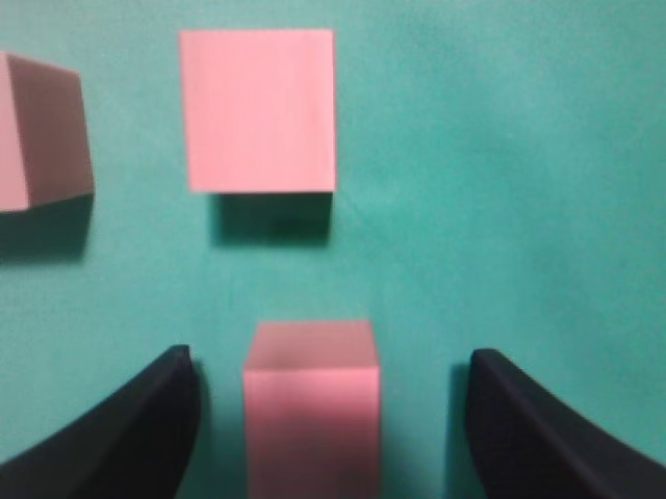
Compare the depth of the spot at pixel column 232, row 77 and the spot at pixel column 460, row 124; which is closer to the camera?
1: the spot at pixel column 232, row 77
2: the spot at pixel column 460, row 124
1
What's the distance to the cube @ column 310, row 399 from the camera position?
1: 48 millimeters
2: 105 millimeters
2
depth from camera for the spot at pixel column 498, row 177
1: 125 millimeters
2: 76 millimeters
1
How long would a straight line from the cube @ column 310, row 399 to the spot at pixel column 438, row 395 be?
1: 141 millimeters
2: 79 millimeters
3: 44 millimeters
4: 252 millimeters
3
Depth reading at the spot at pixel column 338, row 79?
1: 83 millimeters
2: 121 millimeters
2
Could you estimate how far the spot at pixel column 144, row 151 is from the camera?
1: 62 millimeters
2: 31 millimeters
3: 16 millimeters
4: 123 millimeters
4
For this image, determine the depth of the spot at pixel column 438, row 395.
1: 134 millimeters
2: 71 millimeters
1
